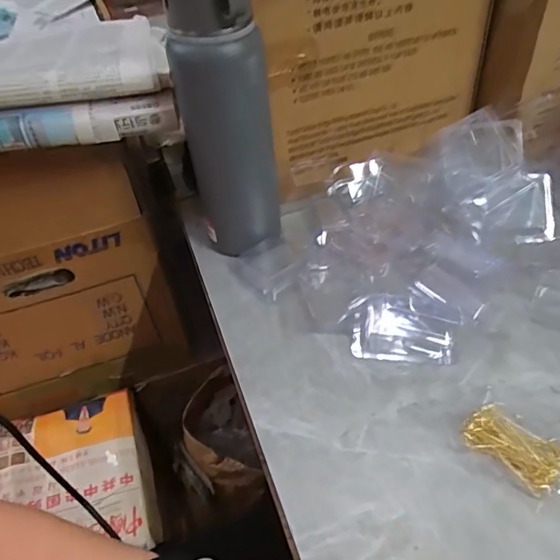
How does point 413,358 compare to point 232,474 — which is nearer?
point 413,358

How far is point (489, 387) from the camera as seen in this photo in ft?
1.29

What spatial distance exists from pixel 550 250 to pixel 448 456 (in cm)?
25.6

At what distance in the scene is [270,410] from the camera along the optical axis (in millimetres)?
399

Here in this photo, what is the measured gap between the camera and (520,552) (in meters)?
0.30

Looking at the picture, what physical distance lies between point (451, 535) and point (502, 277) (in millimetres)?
256

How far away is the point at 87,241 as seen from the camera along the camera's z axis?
64.2 cm

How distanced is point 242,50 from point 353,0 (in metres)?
0.16

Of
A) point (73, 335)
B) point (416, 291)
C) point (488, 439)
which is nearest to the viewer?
point (488, 439)

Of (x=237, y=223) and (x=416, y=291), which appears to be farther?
(x=237, y=223)

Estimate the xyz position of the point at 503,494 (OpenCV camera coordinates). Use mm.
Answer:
(160, 154, 326)

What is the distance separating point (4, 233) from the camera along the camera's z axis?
23.65 inches

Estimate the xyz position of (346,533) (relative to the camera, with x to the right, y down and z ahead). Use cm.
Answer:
(4.6, 17.4, 31.6)

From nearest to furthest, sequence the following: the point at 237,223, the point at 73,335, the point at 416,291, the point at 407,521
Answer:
1. the point at 407,521
2. the point at 416,291
3. the point at 237,223
4. the point at 73,335

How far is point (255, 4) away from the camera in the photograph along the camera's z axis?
0.49 metres

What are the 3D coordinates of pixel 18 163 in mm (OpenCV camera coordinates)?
(-283, -125, 555)

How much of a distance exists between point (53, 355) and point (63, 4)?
1.887 ft

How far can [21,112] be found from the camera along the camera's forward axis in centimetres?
46.4

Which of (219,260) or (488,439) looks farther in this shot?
(219,260)

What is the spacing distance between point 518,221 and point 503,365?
17.3 cm

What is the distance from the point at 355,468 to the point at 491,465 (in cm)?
10.1

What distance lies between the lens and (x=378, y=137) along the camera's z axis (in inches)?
24.31

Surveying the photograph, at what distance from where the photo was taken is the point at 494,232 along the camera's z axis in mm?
489
